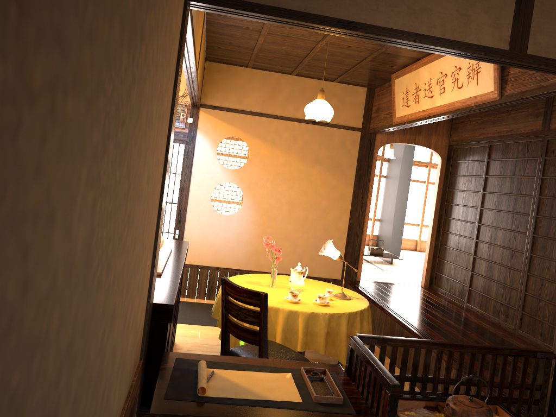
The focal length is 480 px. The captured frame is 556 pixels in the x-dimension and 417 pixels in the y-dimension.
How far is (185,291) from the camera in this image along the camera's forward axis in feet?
20.3

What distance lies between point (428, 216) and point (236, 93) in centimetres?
1114

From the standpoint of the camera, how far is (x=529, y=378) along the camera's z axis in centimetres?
360

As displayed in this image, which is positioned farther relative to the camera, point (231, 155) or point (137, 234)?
point (231, 155)

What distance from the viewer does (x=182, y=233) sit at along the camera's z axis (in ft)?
20.2

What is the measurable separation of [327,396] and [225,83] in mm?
4805

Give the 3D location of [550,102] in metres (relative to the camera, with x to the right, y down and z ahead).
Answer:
(2.67, -0.90, 4.72)

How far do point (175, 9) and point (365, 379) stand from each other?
1773 mm

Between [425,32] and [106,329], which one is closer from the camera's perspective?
[106,329]

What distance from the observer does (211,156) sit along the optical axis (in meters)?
6.16

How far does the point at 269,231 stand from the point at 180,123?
5.89 ft

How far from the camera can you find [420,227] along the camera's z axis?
36.3 feet

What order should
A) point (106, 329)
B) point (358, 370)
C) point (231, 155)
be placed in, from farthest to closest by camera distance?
1. point (231, 155)
2. point (358, 370)
3. point (106, 329)

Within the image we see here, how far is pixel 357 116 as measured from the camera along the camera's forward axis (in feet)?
21.0

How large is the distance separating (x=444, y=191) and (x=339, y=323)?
140 inches

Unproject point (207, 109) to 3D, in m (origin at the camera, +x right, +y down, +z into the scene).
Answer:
(-0.90, -1.08, 6.12)

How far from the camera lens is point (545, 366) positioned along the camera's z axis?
258 centimetres

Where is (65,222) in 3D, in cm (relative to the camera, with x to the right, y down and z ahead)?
(-31, 4, 71)

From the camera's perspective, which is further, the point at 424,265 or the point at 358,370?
the point at 424,265

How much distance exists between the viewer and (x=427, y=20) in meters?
2.44

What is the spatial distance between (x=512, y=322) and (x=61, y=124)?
17.2 feet

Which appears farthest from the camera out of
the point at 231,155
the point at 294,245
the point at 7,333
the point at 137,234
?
the point at 231,155

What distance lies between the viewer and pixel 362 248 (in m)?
6.52
